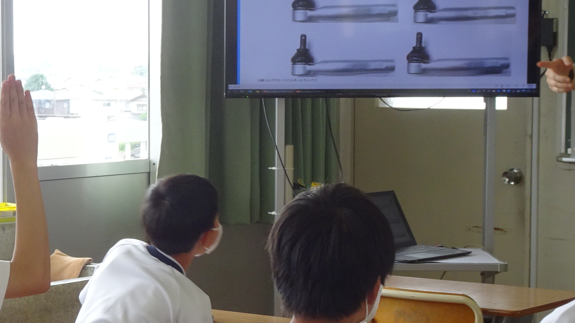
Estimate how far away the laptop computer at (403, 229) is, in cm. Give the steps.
Endpoints: (367, 193), (450, 257)
True span ~ 40.6 cm
Apparent span = sqrt((450 - 367)**2 + (257 - 193)**2) = 105 px
Focal length ~ 1310 px
Depth = focal length * true span / apparent span = 1310 * 40.6 / 105 = 506.5 cm
